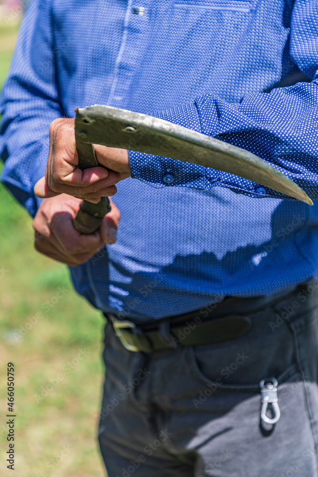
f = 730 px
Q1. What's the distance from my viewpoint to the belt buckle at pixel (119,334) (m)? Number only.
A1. 0.929

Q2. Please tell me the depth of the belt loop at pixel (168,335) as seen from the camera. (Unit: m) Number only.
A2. 0.877

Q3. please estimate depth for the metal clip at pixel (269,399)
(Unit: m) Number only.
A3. 0.866

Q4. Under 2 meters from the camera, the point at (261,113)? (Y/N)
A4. Y

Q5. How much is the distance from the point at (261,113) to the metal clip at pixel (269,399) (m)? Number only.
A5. 0.360

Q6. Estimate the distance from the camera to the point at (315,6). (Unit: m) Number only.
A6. 0.727

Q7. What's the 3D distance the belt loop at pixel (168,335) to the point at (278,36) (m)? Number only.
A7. 0.365

